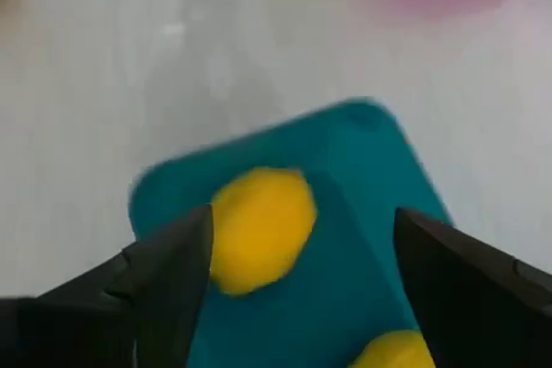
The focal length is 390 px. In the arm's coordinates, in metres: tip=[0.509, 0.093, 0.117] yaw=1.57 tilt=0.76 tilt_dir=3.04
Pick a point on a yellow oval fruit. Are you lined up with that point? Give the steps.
Yellow oval fruit: at (396, 350)
Where the gripper would land if lowered vertically: (279, 255)
Gap right in the picture ≈ 0.056 m
Gap up in the picture ≈ -0.039 m
Picture right, in the arm's axes = (cos(yaw), sin(yaw)) = (cos(1.57), sin(1.57)) = (0.001, 1.000)
Picture up, in the arm's axes = (-sin(yaw), cos(yaw)) = (-1.000, 0.001)
Move = gap right × picture right + gap up × picture up = 0.056 × (0.001, 1.000) + (-0.039) × (-1.000, 0.001) = (0.039, 0.056) m
Goal = tip + move = (0.509, 0.093) + (0.039, 0.056) = (0.548, 0.149) m
Distance to move = √(0.039² + 0.056²) = 0.068 m
Lined up (within 0.02 m)? 0.068 ≥ 0.02, so no
